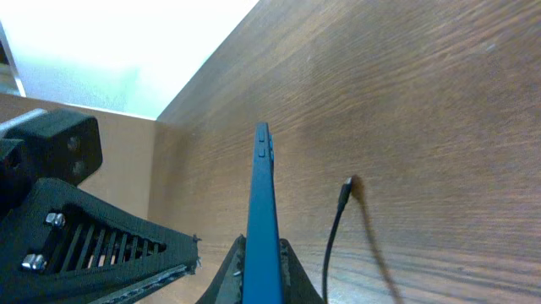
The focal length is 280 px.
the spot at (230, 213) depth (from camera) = 441 millimeters.
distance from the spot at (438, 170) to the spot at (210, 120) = 446 millimeters.
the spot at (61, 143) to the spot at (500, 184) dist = 268 millimeters.
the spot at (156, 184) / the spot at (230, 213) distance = 495 millimeters.
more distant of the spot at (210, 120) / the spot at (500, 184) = The spot at (210, 120).
